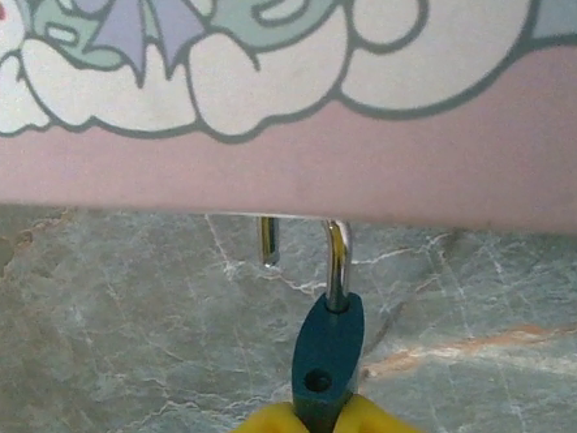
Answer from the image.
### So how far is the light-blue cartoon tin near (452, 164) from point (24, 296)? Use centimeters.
19.8 cm

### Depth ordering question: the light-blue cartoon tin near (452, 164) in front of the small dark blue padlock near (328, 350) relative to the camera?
yes

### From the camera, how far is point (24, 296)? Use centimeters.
20.2 cm

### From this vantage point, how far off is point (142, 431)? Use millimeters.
192 mm

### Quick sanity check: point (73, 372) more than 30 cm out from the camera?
no

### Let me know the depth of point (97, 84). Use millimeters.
62 mm

